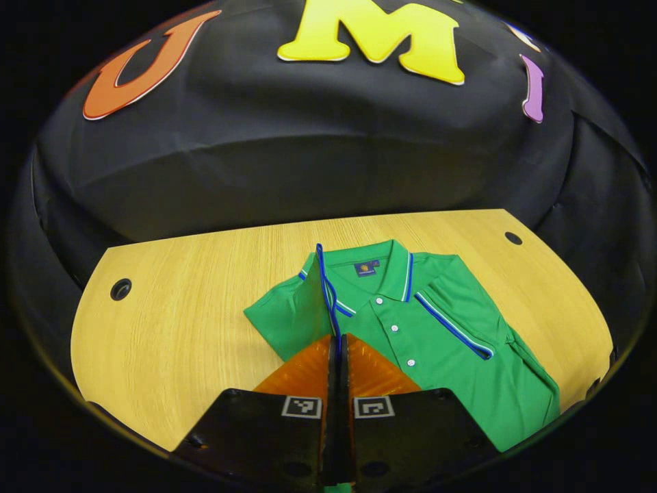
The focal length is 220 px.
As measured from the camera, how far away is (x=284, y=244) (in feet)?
1.139

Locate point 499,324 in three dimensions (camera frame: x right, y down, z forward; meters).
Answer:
(0.224, 0.118, 0.205)

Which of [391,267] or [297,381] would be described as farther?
[391,267]

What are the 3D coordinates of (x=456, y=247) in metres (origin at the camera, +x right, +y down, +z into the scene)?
(0.232, 0.001, 0.351)

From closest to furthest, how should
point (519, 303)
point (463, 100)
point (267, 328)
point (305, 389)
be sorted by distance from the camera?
point (305, 389)
point (267, 328)
point (519, 303)
point (463, 100)

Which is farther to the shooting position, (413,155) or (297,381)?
(413,155)

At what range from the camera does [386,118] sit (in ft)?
0.953

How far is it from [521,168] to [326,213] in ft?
1.872

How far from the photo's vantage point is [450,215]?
453 mm

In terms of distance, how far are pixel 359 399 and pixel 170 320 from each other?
0.876ft

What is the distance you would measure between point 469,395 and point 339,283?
0.227 meters

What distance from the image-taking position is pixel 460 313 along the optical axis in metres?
0.231

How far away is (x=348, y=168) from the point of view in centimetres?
34.9

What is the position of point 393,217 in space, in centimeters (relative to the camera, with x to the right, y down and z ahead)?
(13.2, -6.8, 42.8)

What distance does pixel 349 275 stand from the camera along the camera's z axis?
11.48 inches

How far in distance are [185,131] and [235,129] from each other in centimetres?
8.4

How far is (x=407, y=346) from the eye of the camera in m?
0.202

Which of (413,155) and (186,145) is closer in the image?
(186,145)

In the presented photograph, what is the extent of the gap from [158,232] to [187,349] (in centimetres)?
28.7

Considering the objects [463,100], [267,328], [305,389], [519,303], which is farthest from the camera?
[463,100]

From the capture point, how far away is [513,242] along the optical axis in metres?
0.379

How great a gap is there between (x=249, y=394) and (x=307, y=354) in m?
0.054

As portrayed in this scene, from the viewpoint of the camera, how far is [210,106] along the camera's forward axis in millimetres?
222
